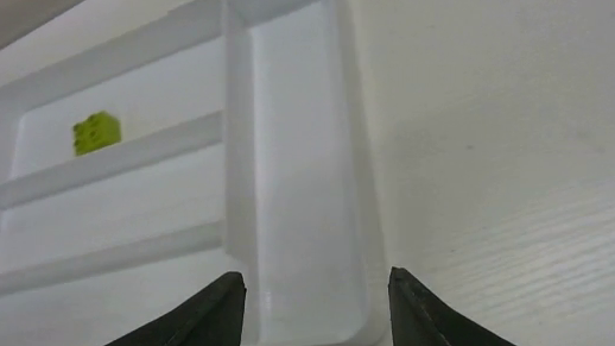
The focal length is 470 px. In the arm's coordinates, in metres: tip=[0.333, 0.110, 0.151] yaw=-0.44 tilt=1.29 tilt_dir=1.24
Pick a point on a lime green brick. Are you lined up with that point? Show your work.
Lime green brick: pixel (99, 132)
Where the gripper would land if lowered vertically: (409, 338)
Gap right in the picture ≈ -0.228 m
Gap up in the picture ≈ 0.169 m
Picture right, in the arm's axes = (cos(yaw), sin(yaw)) = (cos(-0.44), sin(-0.44)) = (0.905, -0.426)
Picture up, in the arm's axes = (-sin(yaw), cos(yaw)) = (0.426, 0.905)
Move = gap right · picture right + gap up · picture up = -0.228 · (0.905, -0.426) + 0.169 · (0.426, 0.905) = (-0.134, 0.250) m
Goal = tip + move = (0.333, 0.110) + (-0.134, 0.250) = (0.199, 0.360) m
Length of the move = √((-0.134)² + 0.250²) = 0.284 m
Lined up (within 0.02 m)? 0.284 ≥ 0.02, so no
